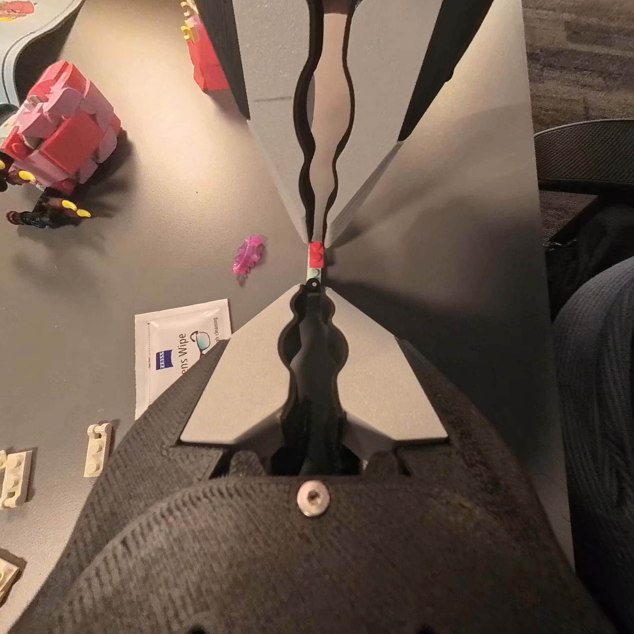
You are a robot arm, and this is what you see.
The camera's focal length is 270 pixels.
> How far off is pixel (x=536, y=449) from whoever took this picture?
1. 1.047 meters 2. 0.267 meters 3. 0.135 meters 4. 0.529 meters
3
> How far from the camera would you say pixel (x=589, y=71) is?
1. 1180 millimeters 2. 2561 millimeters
1
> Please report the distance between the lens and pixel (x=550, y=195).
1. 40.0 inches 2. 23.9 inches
1
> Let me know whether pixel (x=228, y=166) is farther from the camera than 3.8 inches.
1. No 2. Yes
2
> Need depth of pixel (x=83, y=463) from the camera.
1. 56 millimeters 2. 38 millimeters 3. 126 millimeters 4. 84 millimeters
3
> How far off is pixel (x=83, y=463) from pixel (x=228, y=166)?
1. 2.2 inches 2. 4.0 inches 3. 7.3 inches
3
